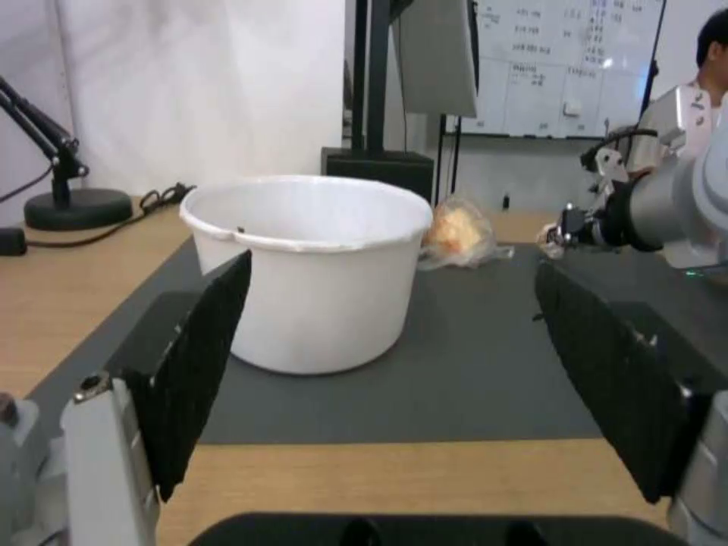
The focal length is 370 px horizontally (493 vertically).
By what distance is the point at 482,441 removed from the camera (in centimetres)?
25.4

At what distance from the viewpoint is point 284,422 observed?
0.259m

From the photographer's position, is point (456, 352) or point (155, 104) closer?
point (456, 352)

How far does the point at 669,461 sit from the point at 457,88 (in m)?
1.914

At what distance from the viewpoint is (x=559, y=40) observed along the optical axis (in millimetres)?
2823

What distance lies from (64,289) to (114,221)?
0.225 m

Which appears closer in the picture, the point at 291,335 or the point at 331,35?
the point at 291,335

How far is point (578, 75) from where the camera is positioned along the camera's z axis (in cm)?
293.3

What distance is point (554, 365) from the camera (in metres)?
0.333

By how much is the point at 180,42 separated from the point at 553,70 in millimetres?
3007

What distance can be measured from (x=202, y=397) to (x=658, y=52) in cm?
396.4

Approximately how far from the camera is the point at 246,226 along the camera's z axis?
1.334ft

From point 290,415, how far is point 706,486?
232mm

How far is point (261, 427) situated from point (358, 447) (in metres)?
0.068

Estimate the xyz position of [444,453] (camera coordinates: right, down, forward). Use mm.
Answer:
(54, 90, 244)

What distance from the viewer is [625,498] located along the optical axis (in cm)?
22.0

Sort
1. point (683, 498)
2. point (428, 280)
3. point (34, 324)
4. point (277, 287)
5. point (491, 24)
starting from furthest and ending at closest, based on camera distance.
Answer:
1. point (491, 24)
2. point (428, 280)
3. point (34, 324)
4. point (277, 287)
5. point (683, 498)

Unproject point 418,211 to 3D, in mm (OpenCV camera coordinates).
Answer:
(55, -46, 366)

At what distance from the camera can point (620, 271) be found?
21.43 inches

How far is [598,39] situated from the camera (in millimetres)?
2839

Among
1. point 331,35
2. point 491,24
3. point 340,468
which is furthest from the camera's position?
point 491,24

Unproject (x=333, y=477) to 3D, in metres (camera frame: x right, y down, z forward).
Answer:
(-0.018, 0.094, 0.226)

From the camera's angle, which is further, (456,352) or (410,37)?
(410,37)
